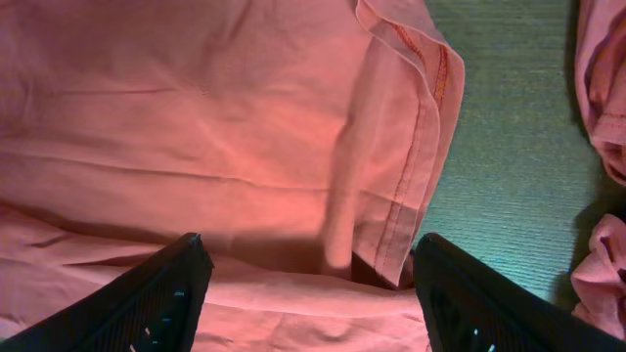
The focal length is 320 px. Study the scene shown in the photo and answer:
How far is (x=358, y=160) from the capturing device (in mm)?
231

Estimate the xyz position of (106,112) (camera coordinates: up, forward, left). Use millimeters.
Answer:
(51, 257, 167)

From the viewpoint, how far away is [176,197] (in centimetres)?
25.4

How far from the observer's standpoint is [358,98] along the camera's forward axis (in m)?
0.23

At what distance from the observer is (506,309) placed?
60mm

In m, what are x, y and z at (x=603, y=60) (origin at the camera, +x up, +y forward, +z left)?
(0.070, 0.191, -0.177)

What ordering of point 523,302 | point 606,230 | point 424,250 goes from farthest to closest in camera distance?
point 606,230 > point 424,250 > point 523,302

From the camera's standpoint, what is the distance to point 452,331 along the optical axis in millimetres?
79

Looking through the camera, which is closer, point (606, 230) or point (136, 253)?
point (606, 230)

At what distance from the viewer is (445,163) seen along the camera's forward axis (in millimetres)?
223

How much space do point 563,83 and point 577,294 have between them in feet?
0.47

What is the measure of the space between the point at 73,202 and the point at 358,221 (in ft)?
0.79

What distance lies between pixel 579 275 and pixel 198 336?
287 mm

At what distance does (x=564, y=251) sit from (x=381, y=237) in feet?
0.41

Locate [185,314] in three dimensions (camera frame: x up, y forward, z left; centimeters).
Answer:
(-4.0, 9.0, 3.6)

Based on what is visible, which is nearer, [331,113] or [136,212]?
[331,113]

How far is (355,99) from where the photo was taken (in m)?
0.23

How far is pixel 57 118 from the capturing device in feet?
0.87

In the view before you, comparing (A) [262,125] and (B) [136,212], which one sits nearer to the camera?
(A) [262,125]

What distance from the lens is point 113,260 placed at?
0.26 metres

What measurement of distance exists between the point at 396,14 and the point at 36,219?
1.107ft

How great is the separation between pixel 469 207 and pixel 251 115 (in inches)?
6.73

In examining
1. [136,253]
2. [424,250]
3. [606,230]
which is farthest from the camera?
[136,253]
